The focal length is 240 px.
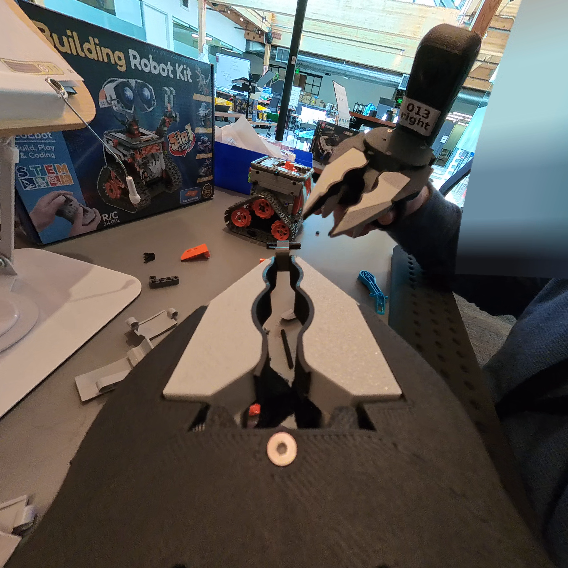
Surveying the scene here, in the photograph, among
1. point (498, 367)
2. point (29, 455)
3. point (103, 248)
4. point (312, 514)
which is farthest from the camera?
point (103, 248)

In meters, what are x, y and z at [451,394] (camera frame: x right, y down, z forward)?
(0.045, 0.029, 0.064)

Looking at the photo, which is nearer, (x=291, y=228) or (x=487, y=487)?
(x=487, y=487)

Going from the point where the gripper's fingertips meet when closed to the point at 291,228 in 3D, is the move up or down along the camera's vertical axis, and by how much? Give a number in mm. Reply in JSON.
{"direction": "up", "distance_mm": 78}

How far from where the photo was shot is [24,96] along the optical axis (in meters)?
0.154

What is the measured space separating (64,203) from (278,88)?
19.067ft

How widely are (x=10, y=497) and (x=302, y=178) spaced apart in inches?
16.56

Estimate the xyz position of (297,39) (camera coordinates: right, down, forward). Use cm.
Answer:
(7.0, -126.5, 123.5)

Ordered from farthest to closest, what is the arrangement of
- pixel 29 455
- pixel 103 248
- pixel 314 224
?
pixel 314 224 → pixel 103 248 → pixel 29 455

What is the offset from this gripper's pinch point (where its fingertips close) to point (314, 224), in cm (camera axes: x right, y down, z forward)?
(7.0, -12.0, 39.1)

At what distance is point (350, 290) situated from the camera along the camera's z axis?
1.192ft

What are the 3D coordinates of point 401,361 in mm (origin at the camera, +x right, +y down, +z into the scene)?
(36, 24, 72)

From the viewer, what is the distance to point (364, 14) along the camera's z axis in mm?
4507

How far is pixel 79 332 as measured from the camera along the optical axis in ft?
0.705

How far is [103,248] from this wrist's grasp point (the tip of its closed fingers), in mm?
295

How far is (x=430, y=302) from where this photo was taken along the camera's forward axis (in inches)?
13.52

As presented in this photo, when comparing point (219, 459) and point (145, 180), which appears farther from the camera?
point (145, 180)

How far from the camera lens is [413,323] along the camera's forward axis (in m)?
0.299

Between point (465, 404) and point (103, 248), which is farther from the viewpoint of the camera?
point (103, 248)

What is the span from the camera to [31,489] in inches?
5.38

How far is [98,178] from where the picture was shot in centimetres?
31.9

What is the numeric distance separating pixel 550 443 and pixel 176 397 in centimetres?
27.3

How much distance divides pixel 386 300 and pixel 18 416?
396 mm

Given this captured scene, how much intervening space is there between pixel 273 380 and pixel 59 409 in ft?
0.513

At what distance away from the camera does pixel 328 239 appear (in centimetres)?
49.2

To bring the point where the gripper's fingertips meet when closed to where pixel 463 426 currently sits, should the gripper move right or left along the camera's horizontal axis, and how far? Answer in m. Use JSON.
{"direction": "right", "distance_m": 0.042}

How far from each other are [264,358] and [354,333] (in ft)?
0.105
